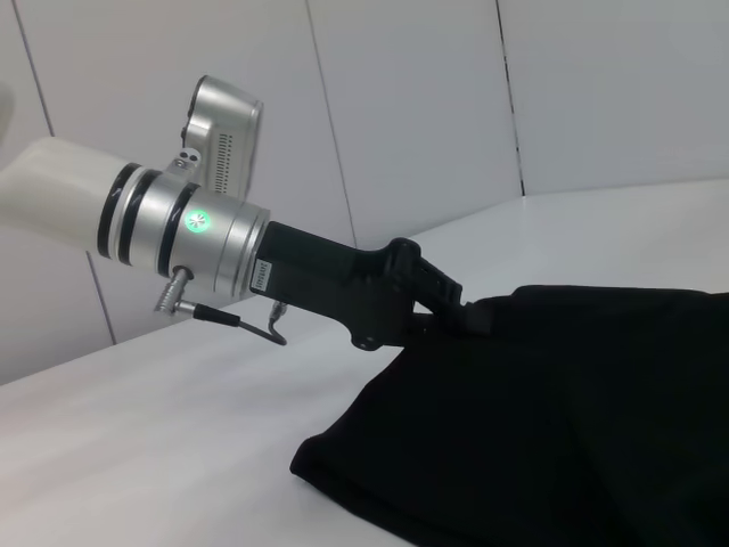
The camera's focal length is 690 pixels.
Estimate how far from the lens the spot at [375, 179] is. Answer in a sentence.
The camera sees the spot at [375, 179] at a depth of 1.103 meters.
Hey, which is nearer the camera, the spot at [341, 149] or the spot at [570, 475]? Answer in a sentence.
Of the spot at [341, 149] and the spot at [570, 475], the camera is closer to the spot at [570, 475].
Which is nearer in depth, the spot at [472, 209] or the spot at [678, 50]? Answer in a sentence.
Comparing the spot at [472, 209] with the spot at [678, 50], the nearer to the camera is the spot at [678, 50].
Please report the distance between the lens and the spot at [562, 48]. Answer in a sentence.
In this image, the depth of the spot at [562, 48] is roughly 1.168 meters.
Tell me the distance between the spot at [456, 140] and the spot at [678, 50]. Answer in a sentence.
As the crow flies, the spot at [456, 140] to the spot at [678, 50] is 0.365 meters.
What's the z-distance of the spot at [456, 140] from the camera? Answer in a sentence.
Seen from the camera, the spot at [456, 140] lies at a depth of 1.205 meters.
Estimate the distance that separates the spot at [341, 149] and the spot at [472, 209]. Answer in a sentence.
Going straight from the spot at [341, 149] to the spot at [472, 209] covers 0.302 meters.
